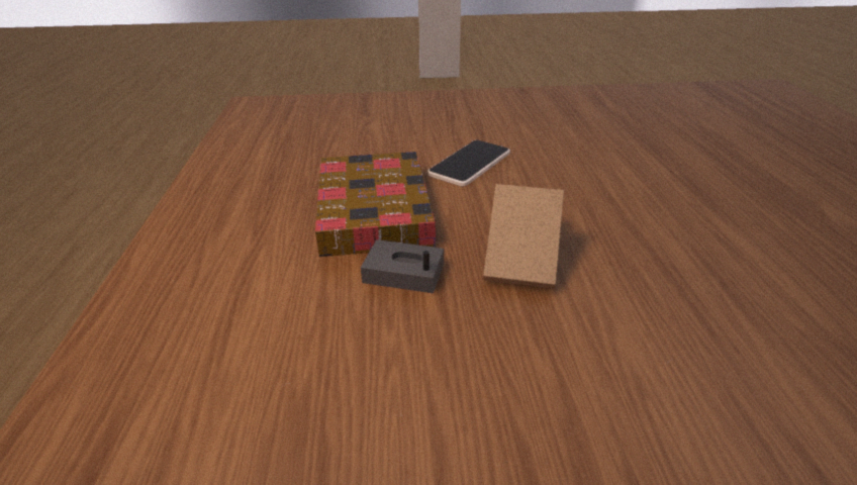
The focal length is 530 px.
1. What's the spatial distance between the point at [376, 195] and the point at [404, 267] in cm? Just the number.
13.6
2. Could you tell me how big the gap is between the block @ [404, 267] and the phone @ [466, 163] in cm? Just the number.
18.4
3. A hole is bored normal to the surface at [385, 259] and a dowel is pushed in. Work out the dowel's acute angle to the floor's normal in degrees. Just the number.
0
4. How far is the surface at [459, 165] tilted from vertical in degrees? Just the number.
90
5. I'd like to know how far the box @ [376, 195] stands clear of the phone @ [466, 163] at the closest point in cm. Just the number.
1.6
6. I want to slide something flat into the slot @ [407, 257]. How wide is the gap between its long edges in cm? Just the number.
1.9
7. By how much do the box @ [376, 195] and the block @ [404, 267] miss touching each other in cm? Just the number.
0.5
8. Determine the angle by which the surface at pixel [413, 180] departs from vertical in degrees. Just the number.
90
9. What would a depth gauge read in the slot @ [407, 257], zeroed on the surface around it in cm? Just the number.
0.8
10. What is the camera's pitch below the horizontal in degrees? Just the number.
34
